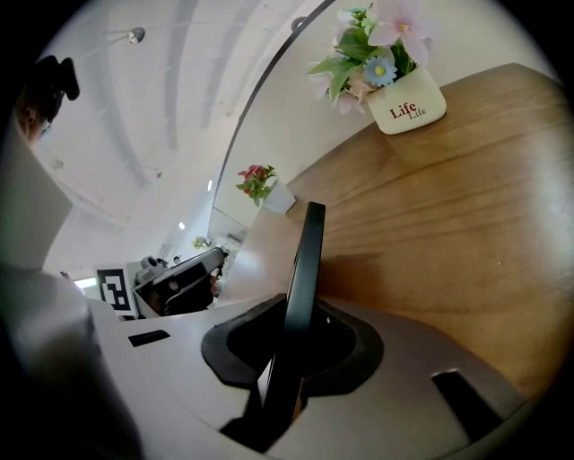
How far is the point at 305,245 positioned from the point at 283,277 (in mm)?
137

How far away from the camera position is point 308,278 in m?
0.093

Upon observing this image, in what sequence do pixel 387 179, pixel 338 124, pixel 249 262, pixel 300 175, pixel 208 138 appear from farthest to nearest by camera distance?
1. pixel 208 138
2. pixel 300 175
3. pixel 249 262
4. pixel 338 124
5. pixel 387 179

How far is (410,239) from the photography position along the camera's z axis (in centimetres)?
9.6

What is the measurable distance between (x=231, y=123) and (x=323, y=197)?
5592 mm

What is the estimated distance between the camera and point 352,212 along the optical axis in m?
0.172

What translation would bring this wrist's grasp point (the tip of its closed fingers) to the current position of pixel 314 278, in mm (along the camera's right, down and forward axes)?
(22, -17, -14)

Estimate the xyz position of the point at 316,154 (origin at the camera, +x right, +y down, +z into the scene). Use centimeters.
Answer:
(6.9, -21.9, 37.4)

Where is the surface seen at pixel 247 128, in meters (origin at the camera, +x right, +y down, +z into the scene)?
(-0.141, -0.310, 0.356)

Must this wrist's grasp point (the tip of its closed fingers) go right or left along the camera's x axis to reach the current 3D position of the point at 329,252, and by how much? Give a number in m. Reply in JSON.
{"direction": "right", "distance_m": 0.054}

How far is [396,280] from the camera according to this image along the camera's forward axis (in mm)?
91

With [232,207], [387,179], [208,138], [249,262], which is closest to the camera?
[387,179]

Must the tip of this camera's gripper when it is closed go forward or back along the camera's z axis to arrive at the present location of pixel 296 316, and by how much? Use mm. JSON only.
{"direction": "back", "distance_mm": 26}

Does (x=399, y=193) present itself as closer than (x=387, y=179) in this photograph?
Yes

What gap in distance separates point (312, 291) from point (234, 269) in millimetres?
480

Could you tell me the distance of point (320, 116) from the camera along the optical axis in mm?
272

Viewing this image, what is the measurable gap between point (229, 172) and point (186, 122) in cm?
432.9

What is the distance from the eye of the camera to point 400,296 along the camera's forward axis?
8.2cm

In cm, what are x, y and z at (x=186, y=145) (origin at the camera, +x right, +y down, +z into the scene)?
(-325.1, -249.4, 310.0)

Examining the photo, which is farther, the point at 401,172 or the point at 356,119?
the point at 356,119

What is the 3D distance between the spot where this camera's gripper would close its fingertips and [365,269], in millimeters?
79

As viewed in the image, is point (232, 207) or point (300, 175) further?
point (232, 207)

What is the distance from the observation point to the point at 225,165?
54.0cm

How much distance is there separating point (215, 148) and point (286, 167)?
5008mm

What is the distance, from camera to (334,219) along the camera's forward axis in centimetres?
19.2

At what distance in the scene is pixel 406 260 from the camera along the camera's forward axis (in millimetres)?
92

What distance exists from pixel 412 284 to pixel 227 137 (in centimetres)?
563.5
